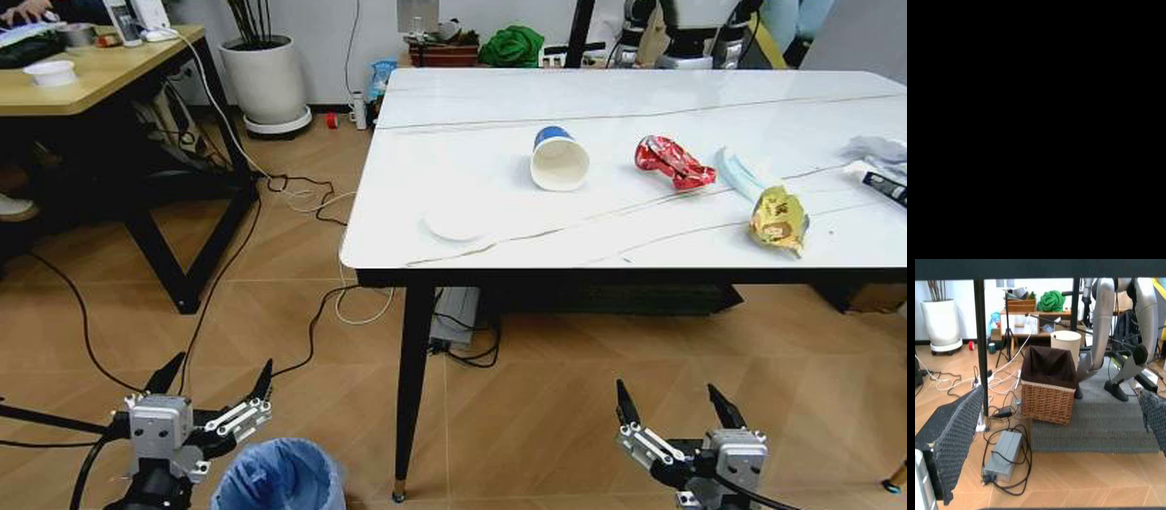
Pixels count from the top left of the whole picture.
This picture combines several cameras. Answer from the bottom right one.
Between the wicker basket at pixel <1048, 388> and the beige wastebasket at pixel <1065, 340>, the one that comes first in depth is the wicker basket.
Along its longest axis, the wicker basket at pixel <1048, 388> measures 29.2 centimeters.
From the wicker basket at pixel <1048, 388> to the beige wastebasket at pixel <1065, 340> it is 44.9 centimeters.
